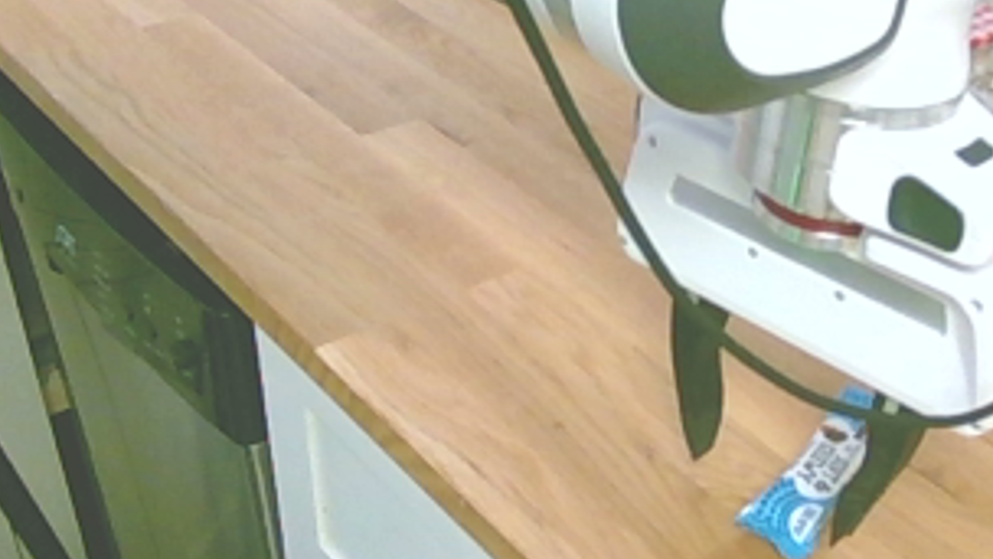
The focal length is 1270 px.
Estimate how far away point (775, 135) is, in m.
0.480
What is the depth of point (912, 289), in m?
0.501
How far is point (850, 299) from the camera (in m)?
0.520
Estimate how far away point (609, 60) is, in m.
0.405
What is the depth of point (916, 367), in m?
0.512
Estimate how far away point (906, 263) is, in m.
0.483
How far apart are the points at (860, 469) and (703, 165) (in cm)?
15.0
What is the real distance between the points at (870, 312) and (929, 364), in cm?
3.2
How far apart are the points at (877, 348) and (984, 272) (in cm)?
6.6
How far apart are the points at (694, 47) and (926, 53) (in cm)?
11.4
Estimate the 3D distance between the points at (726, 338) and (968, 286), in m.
0.154
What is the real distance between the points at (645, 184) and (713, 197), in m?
0.037
